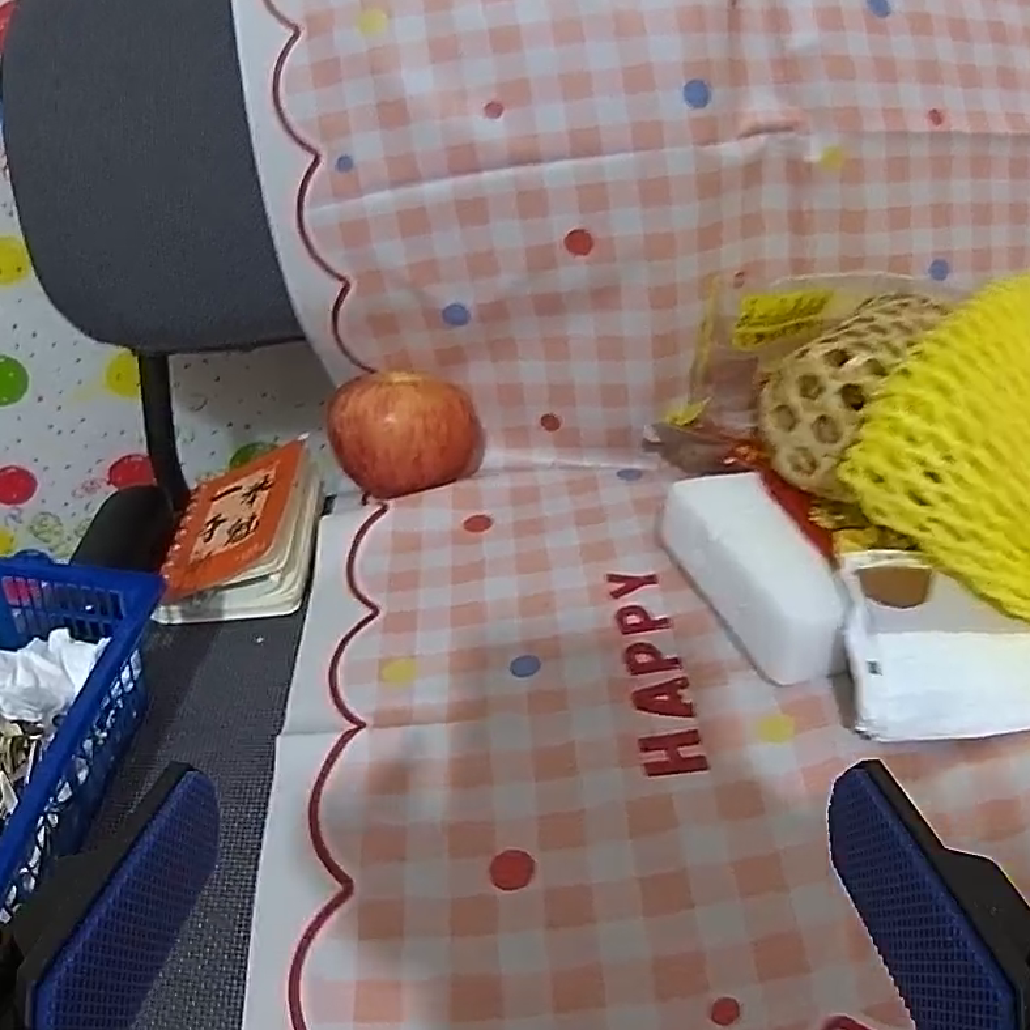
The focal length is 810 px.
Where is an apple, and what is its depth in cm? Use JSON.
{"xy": [403, 431], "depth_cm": 41.3}
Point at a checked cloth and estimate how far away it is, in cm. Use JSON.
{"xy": [553, 841], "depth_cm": 25.8}
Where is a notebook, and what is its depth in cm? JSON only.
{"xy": [239, 533], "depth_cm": 37.5}
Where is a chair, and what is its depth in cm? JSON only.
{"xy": [122, 161], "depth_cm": 36.2}
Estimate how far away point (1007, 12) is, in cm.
33.4
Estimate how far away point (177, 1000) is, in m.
0.219
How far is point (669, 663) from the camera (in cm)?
31.2
